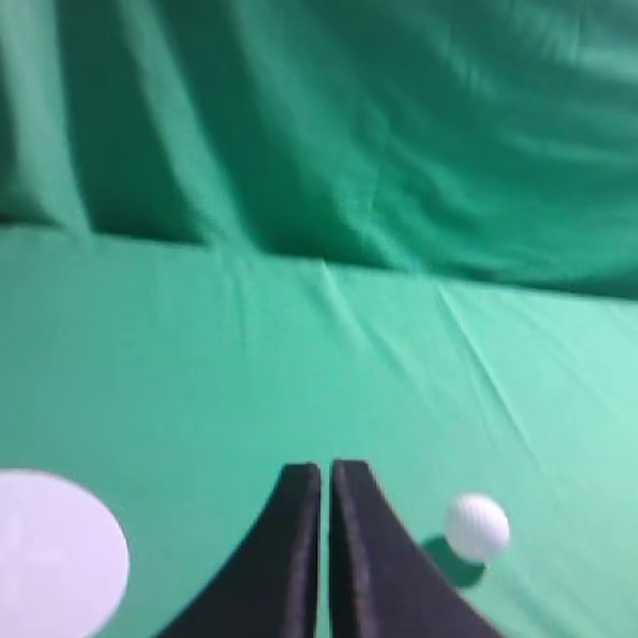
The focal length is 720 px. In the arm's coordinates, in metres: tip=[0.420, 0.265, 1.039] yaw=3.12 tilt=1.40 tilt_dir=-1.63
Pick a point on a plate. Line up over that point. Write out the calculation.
Plate: pixel (5, 567)
Spot straight below the gripper: below the image
Error right in the image ≈ -0.112 m
Error up in the image ≈ 0.168 m
Image right, in the arm's axes = (cos(yaw), sin(yaw)) = (cos(3.12), sin(3.12)) = (-1.000, 0.022)
Image up, in the arm's axes = (-sin(yaw), cos(yaw)) = (-0.022, -1.000)
Move = error right · image right + error up · image up = -0.112 · (-1.000, 0.022) + 0.168 · (-0.022, -1.000) = (0.108, -0.170) m
Goal = tip + move = (0.420, 0.265) + (0.108, -0.170) = (0.528, 0.095) m
Distance to move = √(0.108² + (-0.170)²) = 0.201 m
Lined up before moving (within 0.02 m)? 0.201 ≥ 0.02, so no
